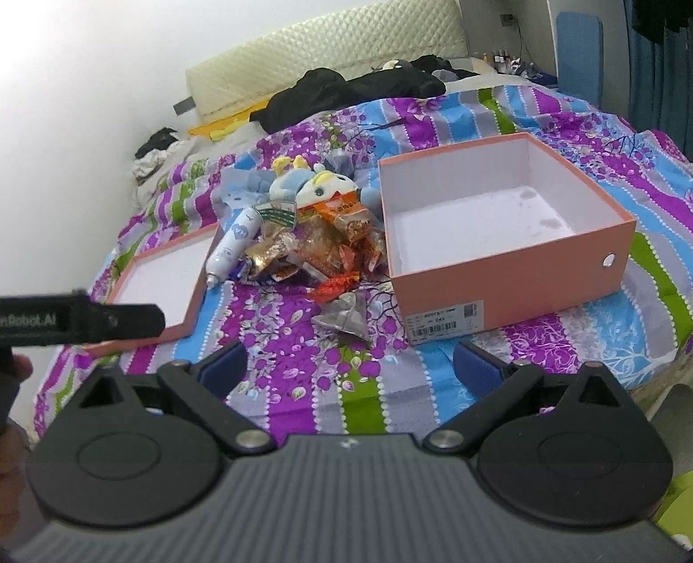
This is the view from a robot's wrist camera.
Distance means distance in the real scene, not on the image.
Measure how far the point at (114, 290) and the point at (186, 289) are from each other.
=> about 26.9 cm
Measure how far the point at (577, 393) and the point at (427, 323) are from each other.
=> about 31.5 cm
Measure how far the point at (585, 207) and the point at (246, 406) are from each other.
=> about 56.1 cm
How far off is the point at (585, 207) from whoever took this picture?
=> about 39.3 cm
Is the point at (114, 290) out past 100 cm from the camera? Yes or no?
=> no
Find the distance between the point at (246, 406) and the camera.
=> about 40.2 cm
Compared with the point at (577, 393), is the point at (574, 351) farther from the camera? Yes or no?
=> yes
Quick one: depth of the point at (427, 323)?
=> about 37.6 cm
